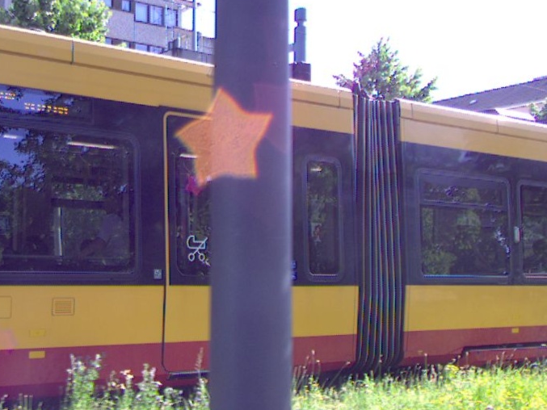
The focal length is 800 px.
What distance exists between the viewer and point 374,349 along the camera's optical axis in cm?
930

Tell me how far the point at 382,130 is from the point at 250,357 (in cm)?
676

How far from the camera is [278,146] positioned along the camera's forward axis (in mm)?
3248

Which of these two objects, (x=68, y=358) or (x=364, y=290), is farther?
(x=364, y=290)

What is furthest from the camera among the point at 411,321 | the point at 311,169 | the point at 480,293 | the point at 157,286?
the point at 480,293

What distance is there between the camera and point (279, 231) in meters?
3.14

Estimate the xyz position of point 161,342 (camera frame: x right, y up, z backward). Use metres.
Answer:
(-1.02, -1.22, -7.26)

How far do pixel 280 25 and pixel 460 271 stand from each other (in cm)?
760

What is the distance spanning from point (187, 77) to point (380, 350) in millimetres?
3803

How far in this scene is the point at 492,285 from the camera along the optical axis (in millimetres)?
10878

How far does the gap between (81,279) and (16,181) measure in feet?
3.29

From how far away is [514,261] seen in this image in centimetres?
1153

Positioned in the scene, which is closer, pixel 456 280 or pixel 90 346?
pixel 90 346

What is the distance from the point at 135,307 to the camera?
7.07 m

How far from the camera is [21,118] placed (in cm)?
634

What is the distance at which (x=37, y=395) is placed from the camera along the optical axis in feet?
25.2

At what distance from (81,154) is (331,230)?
3261 mm

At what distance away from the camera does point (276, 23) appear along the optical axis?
10.8ft

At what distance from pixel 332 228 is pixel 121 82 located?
9.94ft

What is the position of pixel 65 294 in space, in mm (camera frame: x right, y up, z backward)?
(-1759, -730, -6583)

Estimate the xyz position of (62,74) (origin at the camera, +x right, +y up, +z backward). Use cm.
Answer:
(-181, 109, -672)

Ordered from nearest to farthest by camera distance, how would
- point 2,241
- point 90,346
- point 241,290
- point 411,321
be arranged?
point 241,290
point 2,241
point 90,346
point 411,321

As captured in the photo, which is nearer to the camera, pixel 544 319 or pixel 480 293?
pixel 480 293
